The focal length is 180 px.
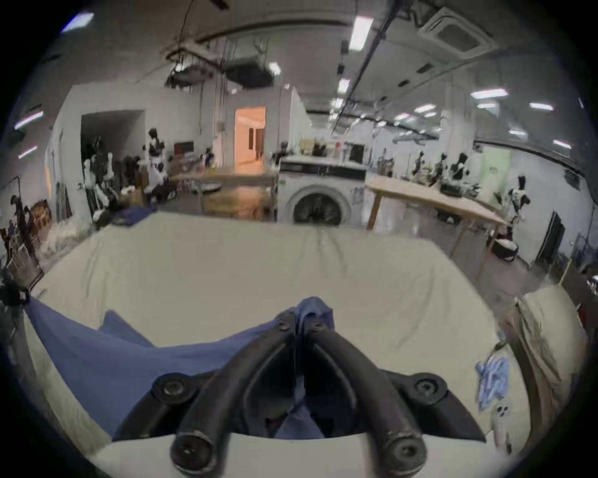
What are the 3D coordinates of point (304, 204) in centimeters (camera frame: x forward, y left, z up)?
(121.8, -4.1, 24.1)

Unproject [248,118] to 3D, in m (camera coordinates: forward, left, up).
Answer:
(5.259, 1.804, 4.330)

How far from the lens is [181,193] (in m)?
3.468

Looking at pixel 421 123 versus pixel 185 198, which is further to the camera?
pixel 421 123

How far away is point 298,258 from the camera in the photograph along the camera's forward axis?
1.961 feet

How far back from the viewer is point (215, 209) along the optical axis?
1.391 metres

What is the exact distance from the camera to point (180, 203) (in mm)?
2836

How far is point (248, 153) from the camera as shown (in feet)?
19.336

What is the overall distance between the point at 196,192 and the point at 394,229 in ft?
13.198

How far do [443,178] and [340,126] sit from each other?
4.758m

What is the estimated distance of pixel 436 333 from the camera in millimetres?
322

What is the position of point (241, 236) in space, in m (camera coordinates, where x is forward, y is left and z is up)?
(0.714, 0.238, 0.010)

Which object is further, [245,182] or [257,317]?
[245,182]

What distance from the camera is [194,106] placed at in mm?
4072

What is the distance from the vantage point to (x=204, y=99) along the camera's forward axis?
402.3 cm

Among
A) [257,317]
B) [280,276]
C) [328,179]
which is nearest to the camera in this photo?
[257,317]

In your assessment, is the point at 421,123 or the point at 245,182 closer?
the point at 245,182

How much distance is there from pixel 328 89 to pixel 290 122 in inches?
109.41

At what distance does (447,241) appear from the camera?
2215 mm

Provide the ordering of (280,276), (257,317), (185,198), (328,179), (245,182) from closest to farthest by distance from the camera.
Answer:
(257,317)
(280,276)
(328,179)
(245,182)
(185,198)

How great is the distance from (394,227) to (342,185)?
75.03 inches

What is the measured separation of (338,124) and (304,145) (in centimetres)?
186.5

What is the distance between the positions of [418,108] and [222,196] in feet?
27.617
